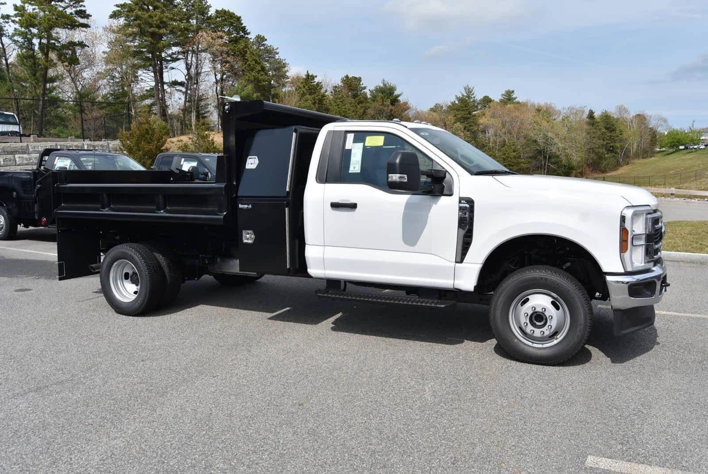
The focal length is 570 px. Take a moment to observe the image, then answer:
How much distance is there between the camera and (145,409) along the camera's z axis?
4.23 m

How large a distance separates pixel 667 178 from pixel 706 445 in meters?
72.1

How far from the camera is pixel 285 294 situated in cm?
805

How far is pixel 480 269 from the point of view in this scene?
5250 mm

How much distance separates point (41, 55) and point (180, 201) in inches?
1919

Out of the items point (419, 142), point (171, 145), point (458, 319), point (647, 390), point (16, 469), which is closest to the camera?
point (16, 469)

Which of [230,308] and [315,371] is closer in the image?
[315,371]

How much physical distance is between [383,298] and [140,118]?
25239mm

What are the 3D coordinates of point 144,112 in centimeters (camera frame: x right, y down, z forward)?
(-1071, -634, 2888)

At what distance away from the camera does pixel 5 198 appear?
13.2 meters

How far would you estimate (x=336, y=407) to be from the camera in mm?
4238

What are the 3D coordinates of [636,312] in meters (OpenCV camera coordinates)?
(2.52, 0.67, 5.04)

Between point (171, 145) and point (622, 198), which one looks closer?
point (622, 198)

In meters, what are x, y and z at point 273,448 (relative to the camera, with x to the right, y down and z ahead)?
(-0.52, 1.36, 3.62)

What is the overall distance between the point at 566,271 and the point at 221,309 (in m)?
4.19

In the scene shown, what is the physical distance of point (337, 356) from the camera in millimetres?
5391

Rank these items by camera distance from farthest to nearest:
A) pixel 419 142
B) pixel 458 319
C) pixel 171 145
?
pixel 171 145
pixel 458 319
pixel 419 142

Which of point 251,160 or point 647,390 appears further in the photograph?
point 251,160

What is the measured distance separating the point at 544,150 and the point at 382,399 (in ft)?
239

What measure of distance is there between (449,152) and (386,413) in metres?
2.64

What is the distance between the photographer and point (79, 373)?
498 centimetres

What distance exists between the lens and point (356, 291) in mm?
6855

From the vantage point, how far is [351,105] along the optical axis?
50.9 meters
